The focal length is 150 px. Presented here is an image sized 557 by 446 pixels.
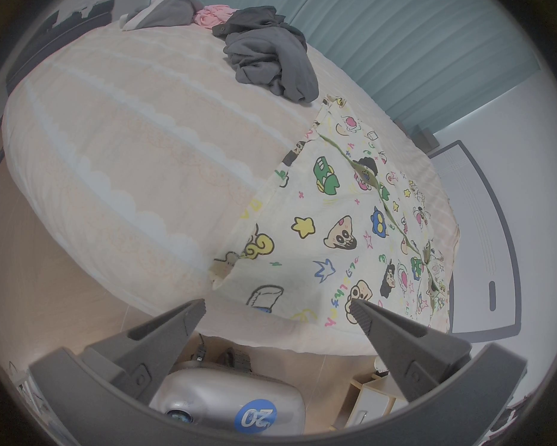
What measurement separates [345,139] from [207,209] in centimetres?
24.4

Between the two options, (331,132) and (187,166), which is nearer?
(187,166)

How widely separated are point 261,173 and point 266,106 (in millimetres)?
121

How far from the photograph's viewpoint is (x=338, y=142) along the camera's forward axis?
22.1 centimetres

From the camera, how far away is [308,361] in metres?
0.50

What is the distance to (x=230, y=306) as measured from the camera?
0.334ft

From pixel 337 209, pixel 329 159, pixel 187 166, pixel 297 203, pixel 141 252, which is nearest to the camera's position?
pixel 141 252

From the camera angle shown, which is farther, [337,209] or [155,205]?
[337,209]

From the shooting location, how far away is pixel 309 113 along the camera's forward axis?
0.23 meters

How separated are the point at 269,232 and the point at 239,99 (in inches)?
6.83

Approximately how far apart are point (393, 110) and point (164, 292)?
77.60 inches

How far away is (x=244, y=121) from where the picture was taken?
0.499 ft

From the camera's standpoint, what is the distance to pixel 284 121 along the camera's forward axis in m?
0.19

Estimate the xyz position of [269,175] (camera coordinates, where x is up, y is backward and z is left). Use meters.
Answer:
(0.045, -0.143, 0.008)

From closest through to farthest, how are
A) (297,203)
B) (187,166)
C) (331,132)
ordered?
(187,166)
(297,203)
(331,132)

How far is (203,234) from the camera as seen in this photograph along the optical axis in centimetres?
10.2

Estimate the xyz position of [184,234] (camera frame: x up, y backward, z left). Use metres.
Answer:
(-0.008, -0.096, 0.065)

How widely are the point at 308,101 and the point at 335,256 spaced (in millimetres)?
256

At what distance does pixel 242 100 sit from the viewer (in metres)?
0.16

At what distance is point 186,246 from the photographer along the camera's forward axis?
0.10 meters

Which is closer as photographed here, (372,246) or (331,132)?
(372,246)

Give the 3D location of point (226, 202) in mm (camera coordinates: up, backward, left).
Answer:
(16, -116, 40)

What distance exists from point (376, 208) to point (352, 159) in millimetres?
88
